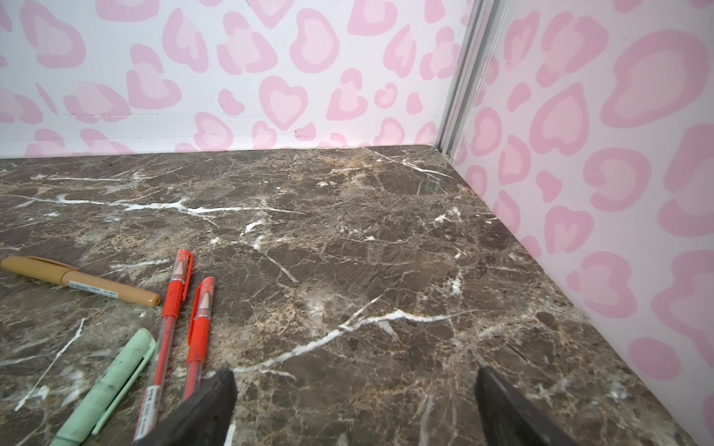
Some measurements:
(1) What's the z-distance of the green pen located at (x=112, y=385) from the camera?
Solution: about 6.0 inches
(2) Looking at this photo, what's the depth of the tan pen located at (x=77, y=280)?
Solution: about 7.9 inches
(3) Now find how far the surface at (x=428, y=315) is from the tan pen located at (x=77, y=280).
Solution: about 11.4 inches
(4) Guess how far the surface at (x=590, y=354) is from the lens.
Solution: about 7.9 inches
